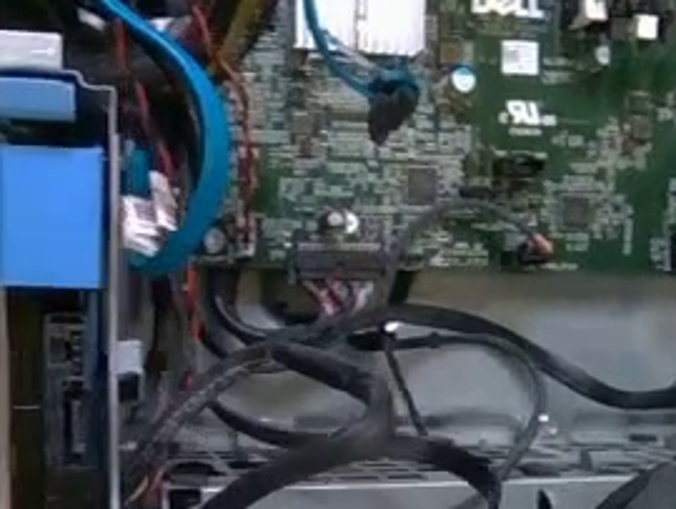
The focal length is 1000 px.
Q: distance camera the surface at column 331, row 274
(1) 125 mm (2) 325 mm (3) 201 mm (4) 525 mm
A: 2
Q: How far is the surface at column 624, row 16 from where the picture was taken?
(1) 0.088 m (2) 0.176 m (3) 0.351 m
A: 3
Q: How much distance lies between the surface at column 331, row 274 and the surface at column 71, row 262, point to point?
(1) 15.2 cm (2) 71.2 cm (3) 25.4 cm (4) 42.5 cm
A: 1
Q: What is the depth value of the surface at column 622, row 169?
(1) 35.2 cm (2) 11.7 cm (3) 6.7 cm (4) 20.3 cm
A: 1
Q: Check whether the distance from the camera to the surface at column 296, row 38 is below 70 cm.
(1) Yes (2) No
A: 1
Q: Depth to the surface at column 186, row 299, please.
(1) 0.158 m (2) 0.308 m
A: 2
